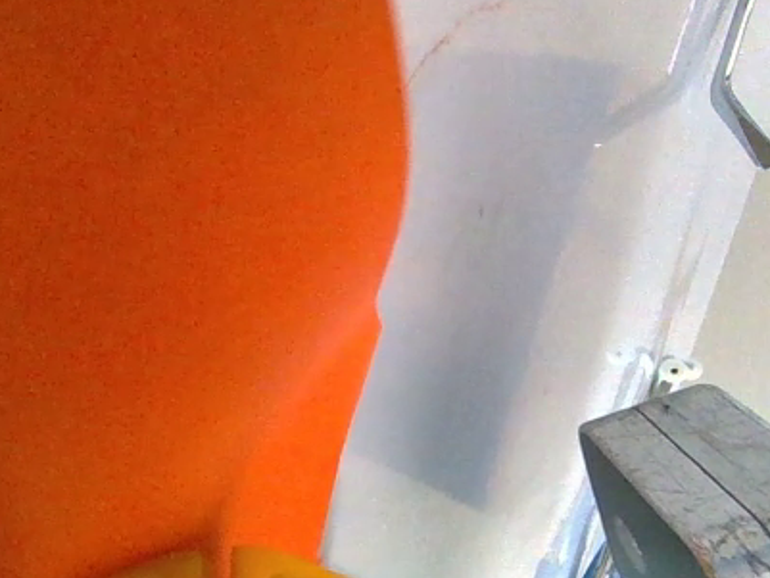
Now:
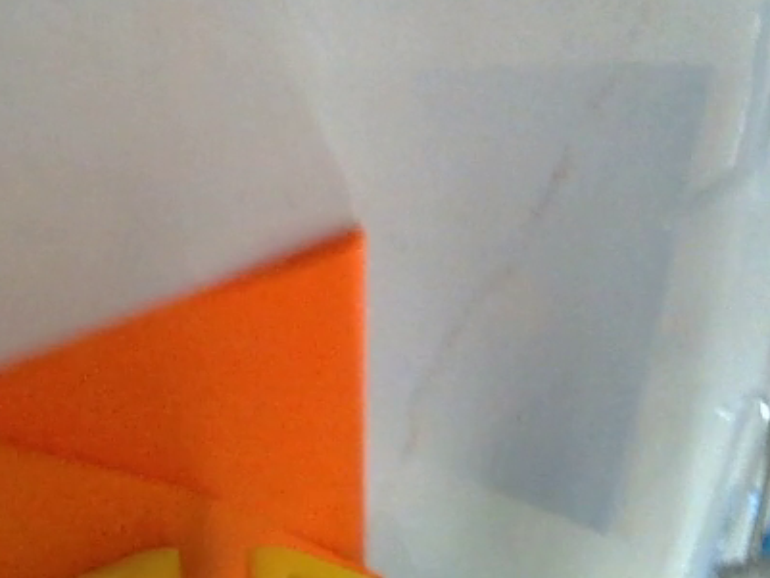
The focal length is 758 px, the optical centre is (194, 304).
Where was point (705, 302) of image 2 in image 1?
[635, 205]
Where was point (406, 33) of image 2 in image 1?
out of view
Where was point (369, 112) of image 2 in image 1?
out of view
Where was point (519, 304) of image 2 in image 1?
[508, 64]
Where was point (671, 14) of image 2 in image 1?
out of view
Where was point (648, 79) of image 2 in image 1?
out of view
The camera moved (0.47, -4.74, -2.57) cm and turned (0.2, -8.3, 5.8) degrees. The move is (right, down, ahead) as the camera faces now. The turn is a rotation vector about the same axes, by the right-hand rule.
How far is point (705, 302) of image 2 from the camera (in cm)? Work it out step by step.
Match in image 1: (635, 205)
Lens distortion: small
Without the rotation = (635, 205) rotated by (-0.2, 8.3, -5.8) degrees = (782, 143)
Shift in y = 143 − 302 = -159 px
Pixels from centre = 143 − 304 = -161 px
Depth = (focal length × move down − pixels from centre × move ahead) ÷ shift = (758 × (-4.74) − (-161) × (-2.57)) ÷ (-159) = (-3592.92 − 413.77) ÷ (-159) = -4006.69 ÷ (-159) = 25.2 cm
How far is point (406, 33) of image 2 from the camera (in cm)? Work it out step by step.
Match in image 1: out of view, so can't triangulate
Depth ≈ 10.3 cm
